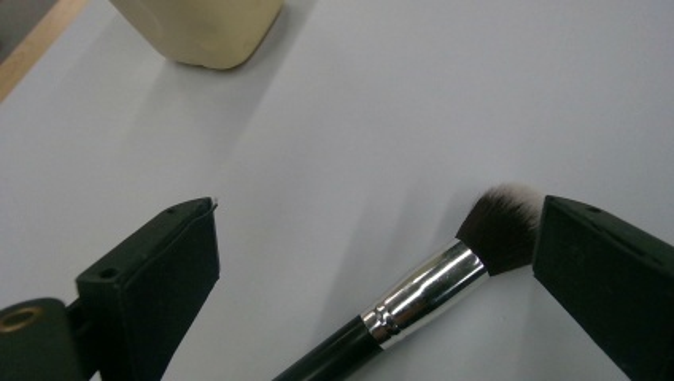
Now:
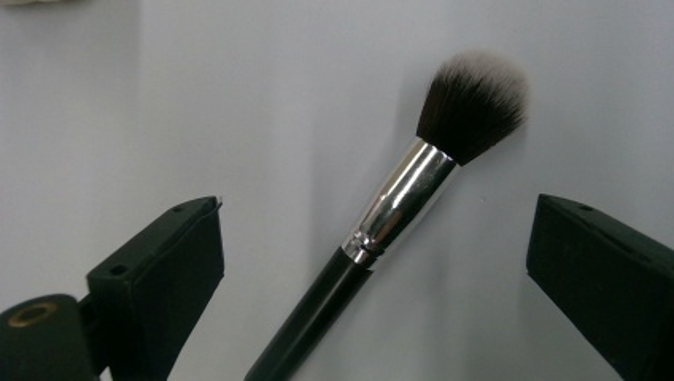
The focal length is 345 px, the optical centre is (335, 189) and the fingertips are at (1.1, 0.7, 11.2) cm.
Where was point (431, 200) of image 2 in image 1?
[456, 298]
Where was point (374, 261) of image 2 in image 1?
[388, 338]
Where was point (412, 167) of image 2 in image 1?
[445, 260]
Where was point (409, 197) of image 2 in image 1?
[436, 285]
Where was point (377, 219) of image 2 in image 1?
[401, 298]
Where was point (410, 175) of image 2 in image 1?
[442, 266]
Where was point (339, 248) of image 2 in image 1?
[357, 316]
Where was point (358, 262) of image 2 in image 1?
[372, 334]
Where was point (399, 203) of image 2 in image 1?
[426, 288]
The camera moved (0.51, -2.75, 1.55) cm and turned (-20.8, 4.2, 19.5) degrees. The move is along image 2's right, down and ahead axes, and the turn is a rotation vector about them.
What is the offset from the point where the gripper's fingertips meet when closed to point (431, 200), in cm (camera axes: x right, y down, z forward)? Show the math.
Match in image 1: (456, 298)
Lens distortion: small
Without the rotation = (456, 298) rotated by (20.8, -4.2, -19.5) degrees = (433, 131)
Disparity in y = 131 - 200 = -69 px
Pixels from centre = 131 - 189 = -58 px
Depth = (focal length · move down - pixels from centre · move ahead) / disparity = (345 · (-2.75) - (-58) · 1.55) / (-69) = (-948.75 - (-89.9)) / (-69) = -858.85 / (-69) = 12.4 cm
Right of the camera = (x - centre x) · depth / focal length = (431 - 335) · 12.4 / 345 = 3.5 cm
Down from the camera = (y - centre y) · depth / focal length = (200 - 189) · 12.4 / 345 = 0.4 cm
From the fingertips = (right, down, depth) - fingertips = (3.5, 0.4, 12.4) - (1.1, 0.7, 11.2) = (2.4, -0.3, 1.2) cm
Is that point where the fingertips would close? maybe
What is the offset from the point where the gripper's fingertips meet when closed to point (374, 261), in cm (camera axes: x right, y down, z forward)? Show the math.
Match in image 1: (388, 338)
Lens distortion: small
Without the rotation = (388, 338) rotated by (20.8, -4.2, -19.5) degrees = (382, 186)
Disparity in y = 186 - 261 = -75 px
Pixels from centre = 186 - 189 = -3 px
Depth = (focal length · move down - pixels from centre · move ahead) / disparity = (345 · (-2.75) - (-3) · 1.55) / (-75) = (-948.75 - (-4.65)) / (-75) = -944.1 / (-75) = 12.6 cm
Right of the camera = (x - centre x) · depth / focal length = (374 - 335) · 12.6 / 345 = 1.4 cm
Down from the camera = (y - centre y) · depth / focal length = (261 - 189) · 12.6 / 345 = 2.6 cm
From the fingertips = (right, down, depth) - fingertips = (1.4, 2.6, 12.6) - (1.1, 0.7, 11.2) = (0.3, 1.9, 1.4) cm
Is that point where the fingertips would close? no
